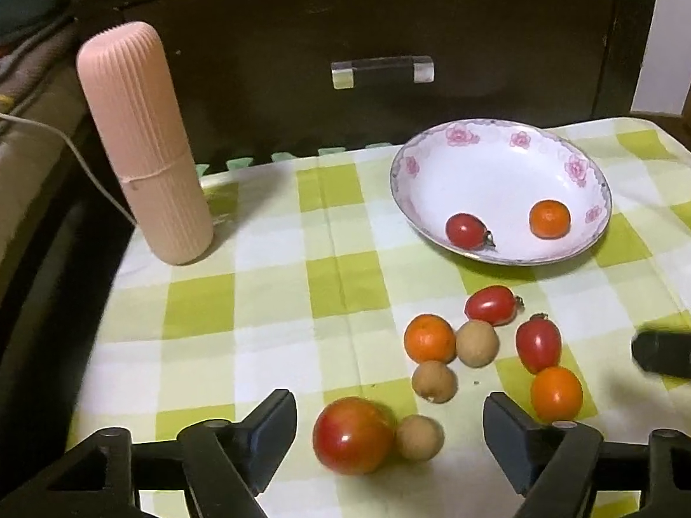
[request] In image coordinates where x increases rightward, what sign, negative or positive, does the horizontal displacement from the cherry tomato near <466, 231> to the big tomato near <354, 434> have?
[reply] negative
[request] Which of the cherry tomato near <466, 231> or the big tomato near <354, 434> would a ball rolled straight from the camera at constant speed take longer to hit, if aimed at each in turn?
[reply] the cherry tomato
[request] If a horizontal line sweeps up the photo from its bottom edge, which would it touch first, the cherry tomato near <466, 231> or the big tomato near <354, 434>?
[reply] the big tomato
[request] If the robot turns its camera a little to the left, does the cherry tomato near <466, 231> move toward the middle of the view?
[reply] no
